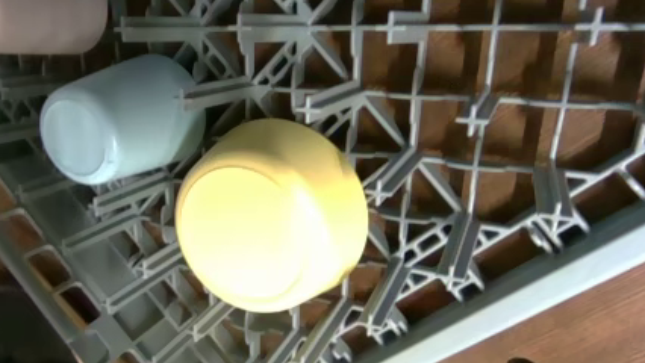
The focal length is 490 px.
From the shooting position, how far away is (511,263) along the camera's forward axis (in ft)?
1.02

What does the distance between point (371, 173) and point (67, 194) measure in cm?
27.8

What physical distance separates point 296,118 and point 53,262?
24.3 centimetres

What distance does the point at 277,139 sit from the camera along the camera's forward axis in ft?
0.91

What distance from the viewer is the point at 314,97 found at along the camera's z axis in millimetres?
287

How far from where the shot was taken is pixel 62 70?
0.39 m

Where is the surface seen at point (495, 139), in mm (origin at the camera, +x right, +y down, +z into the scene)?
(100, -24, 302)

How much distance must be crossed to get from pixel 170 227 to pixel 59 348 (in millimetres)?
267

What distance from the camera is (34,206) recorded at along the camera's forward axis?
0.39 metres

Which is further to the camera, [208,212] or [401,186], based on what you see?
[401,186]

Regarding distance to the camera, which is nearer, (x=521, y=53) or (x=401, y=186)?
(x=521, y=53)

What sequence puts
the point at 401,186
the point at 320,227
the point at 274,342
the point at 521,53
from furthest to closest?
the point at 274,342, the point at 401,186, the point at 521,53, the point at 320,227

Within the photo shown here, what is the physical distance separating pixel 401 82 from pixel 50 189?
0.31 metres

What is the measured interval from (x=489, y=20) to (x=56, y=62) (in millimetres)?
328

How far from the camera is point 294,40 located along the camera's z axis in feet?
1.03

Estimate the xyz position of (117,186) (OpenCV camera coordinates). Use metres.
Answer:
(-0.175, 0.004, 0.401)

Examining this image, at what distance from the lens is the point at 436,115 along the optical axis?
1.012 feet

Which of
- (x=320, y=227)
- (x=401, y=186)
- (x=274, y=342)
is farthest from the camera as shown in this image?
(x=274, y=342)

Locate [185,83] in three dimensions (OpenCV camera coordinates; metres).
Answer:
(-0.089, -0.064, 0.314)

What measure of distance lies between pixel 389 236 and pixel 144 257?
217 millimetres

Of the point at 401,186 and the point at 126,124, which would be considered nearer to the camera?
the point at 126,124

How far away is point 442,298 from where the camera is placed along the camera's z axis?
33.4 cm

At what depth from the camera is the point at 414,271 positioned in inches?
12.65
